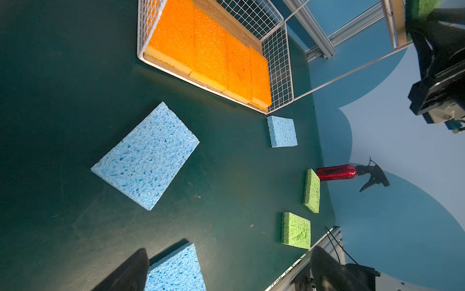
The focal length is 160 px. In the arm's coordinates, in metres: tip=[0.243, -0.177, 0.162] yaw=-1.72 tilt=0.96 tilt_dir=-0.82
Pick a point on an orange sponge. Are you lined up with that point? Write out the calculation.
Orange sponge: pixel (170, 47)
Where the gripper would land if lowered vertically: (145, 228)
Error right in the image: about -0.002 m
Error up in the image: about 0.225 m
Image right, in the arm's axes = (cos(yaw), sin(yaw)) = (cos(-1.72), sin(-1.72)) = (-0.149, -0.989)
Image up, in the arm's axes = (-sin(yaw), cos(yaw)) = (0.989, -0.149)
Move = error right * image right + error up * image up = -0.002 * (-0.149, -0.989) + 0.225 * (0.989, -0.149) = (0.223, -0.032) m
New position = tip + move = (0.243, -0.177) + (0.223, -0.032) = (0.466, -0.209) m
Length of the move = sqrt(0.223^2 + (-0.032)^2) = 0.225 m
Lined up (within 0.02 m)? 0.225 >= 0.02, so no
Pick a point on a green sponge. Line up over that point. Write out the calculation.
Green sponge: pixel (296, 225)
Where the gripper would land if lowered vertically: (145, 228)
Error right in the image: about 0.351 m
Error up in the image: about -0.025 m
Image right, in the arm's axes = (cos(yaw), sin(yaw)) = (cos(-1.72), sin(-1.72)) = (-0.149, -0.989)
Image up, in the arm's axes = (-sin(yaw), cos(yaw)) = (0.989, -0.149)
Move = error right * image right + error up * image up = 0.351 * (-0.149, -0.989) + (-0.025) * (0.989, -0.149) = (-0.077, -0.343) m
New position = tip + move = (0.243, -0.177) + (-0.077, -0.343) = (0.166, -0.520) m
Length of the move = sqrt((-0.077)^2 + (-0.343)^2) = 0.352 m
Already lined up (within 0.02 m)? 0.352 >= 0.02, so no
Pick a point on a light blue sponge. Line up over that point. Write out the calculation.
Light blue sponge: pixel (280, 125)
Where the gripper would land if lowered vertically: (145, 228)
Error right in the image: about 0.309 m
Error up in the image: about 0.216 m
Image right, in the arm's axes = (cos(yaw), sin(yaw)) = (cos(-1.72), sin(-1.72)) = (-0.149, -0.989)
Image up, in the arm's axes = (-sin(yaw), cos(yaw)) = (0.989, -0.149)
Move = error right * image right + error up * image up = 0.309 * (-0.149, -0.989) + 0.216 * (0.989, -0.149) = (0.168, -0.338) m
New position = tip + move = (0.243, -0.177) + (0.168, -0.338) = (0.411, -0.515) m
Length of the move = sqrt(0.168^2 + (-0.338)^2) = 0.377 m
Already lined up (within 0.02 m)? 0.377 >= 0.02, so no
